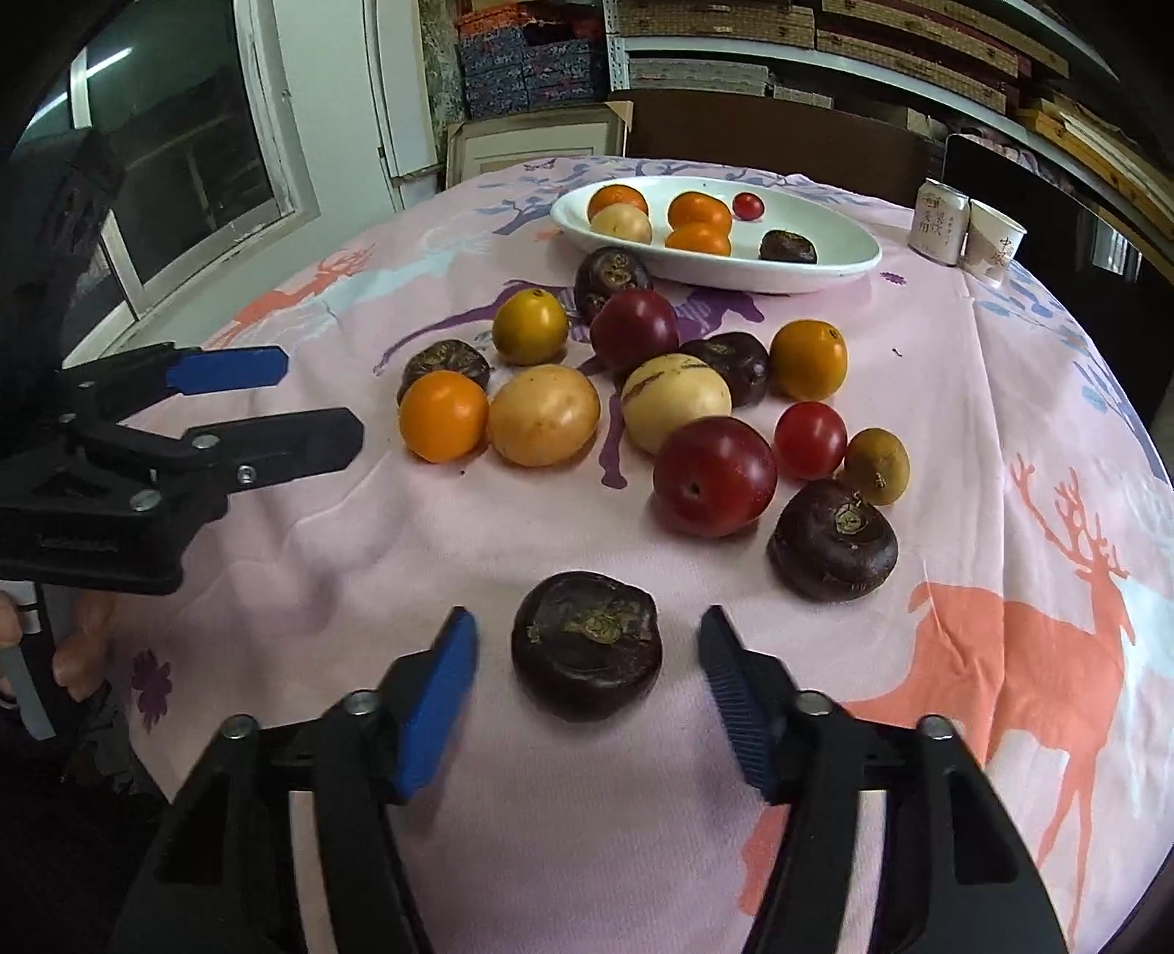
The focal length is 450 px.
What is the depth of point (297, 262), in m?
0.989
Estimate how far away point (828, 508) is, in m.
0.129
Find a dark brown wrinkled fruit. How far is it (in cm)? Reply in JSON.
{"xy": [585, 643], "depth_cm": 10.4}
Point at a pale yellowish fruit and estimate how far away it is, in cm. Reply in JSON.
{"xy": [670, 392], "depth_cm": 15.3}
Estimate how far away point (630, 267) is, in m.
0.223
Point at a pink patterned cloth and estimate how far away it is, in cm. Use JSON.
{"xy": [548, 866], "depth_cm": 8.1}
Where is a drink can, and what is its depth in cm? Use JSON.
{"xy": [931, 233], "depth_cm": 31.4}
